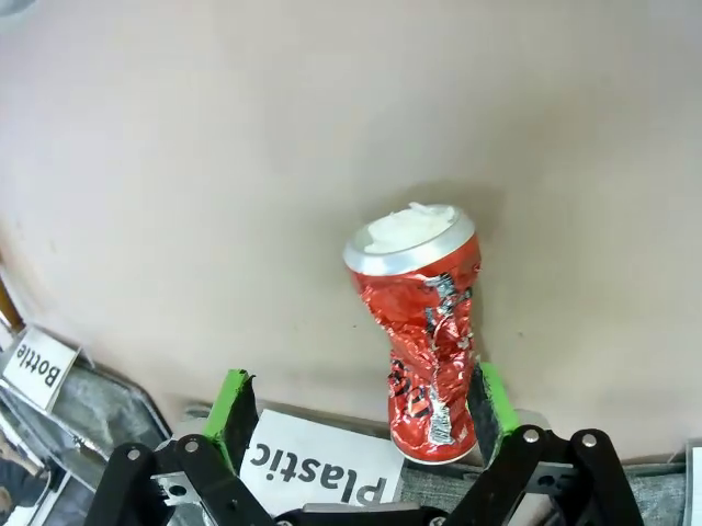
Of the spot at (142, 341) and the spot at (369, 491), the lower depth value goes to the spot at (369, 491).
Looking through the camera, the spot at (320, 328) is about twenty-three centimetres away.
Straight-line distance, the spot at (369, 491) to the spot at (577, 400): fourteen centimetres.
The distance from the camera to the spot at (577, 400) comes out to twenty centimetres.
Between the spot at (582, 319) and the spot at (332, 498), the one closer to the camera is the spot at (582, 319).
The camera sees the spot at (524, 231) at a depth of sixteen centimetres.
